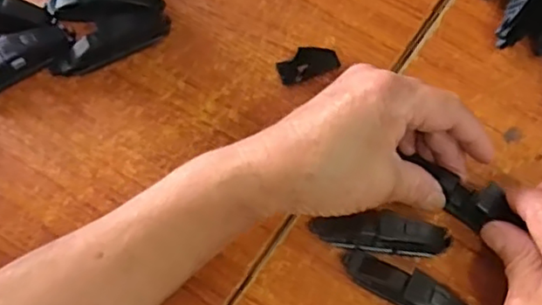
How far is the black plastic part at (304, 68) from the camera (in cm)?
41.5
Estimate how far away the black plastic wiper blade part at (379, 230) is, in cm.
36.0
